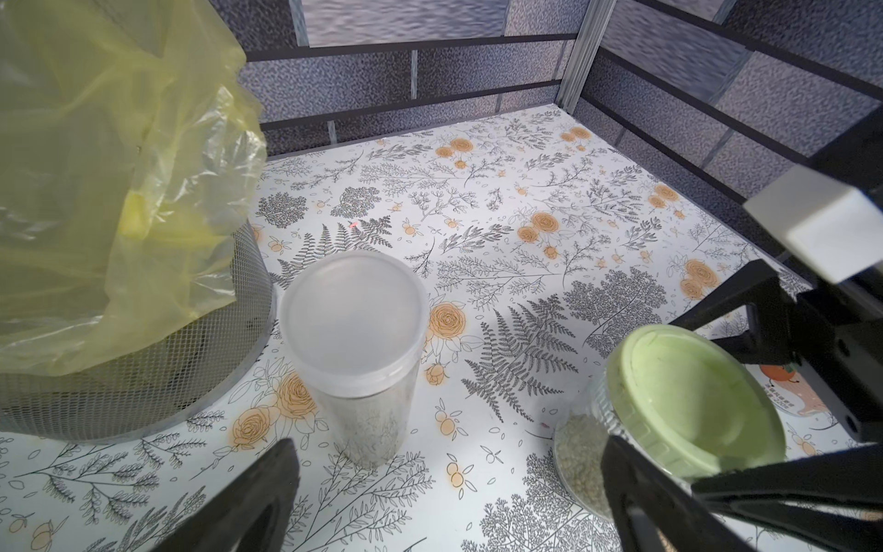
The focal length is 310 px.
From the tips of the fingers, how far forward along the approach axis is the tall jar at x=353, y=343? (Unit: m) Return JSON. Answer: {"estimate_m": 0.024}
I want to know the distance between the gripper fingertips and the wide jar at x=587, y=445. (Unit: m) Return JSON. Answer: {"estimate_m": 0.148}
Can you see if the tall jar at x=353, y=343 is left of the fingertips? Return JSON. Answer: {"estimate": true}
